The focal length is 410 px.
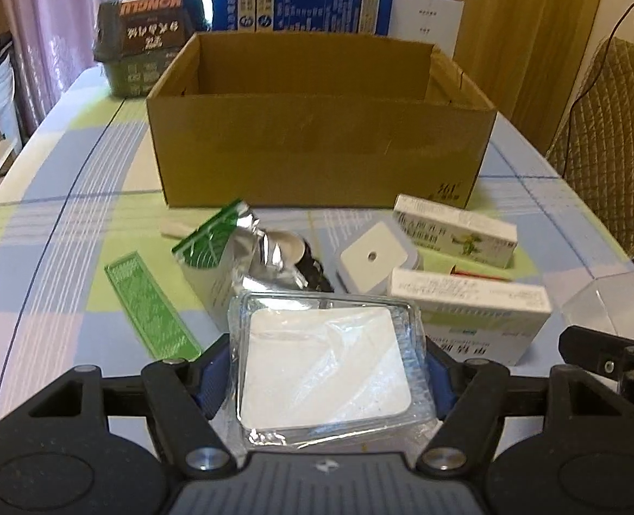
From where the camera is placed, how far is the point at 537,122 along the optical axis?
3.295ft

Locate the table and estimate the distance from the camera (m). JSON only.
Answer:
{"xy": [36, 278], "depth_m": 0.330}

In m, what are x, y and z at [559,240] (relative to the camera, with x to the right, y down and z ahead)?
(0.287, -0.018, 0.420)

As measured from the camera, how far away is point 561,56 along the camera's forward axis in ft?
2.793

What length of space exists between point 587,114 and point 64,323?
3.705 feet

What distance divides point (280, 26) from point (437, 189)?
36.2 centimetres

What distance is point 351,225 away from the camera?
41.5cm

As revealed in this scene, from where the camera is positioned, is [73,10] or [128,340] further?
[73,10]

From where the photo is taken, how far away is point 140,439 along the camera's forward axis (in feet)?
0.775

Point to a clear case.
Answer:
(623, 303)

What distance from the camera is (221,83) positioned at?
518 mm

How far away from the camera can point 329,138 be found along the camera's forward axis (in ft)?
1.196

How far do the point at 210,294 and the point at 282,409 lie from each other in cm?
20.4

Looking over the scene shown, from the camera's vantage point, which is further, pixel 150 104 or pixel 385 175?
pixel 385 175

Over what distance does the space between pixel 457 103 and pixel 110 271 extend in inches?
15.97

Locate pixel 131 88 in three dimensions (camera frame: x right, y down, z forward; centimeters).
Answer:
(-30.8, -27.6, 57.8)

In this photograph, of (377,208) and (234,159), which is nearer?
(234,159)

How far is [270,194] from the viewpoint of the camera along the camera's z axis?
40.9 cm

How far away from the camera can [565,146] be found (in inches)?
35.94
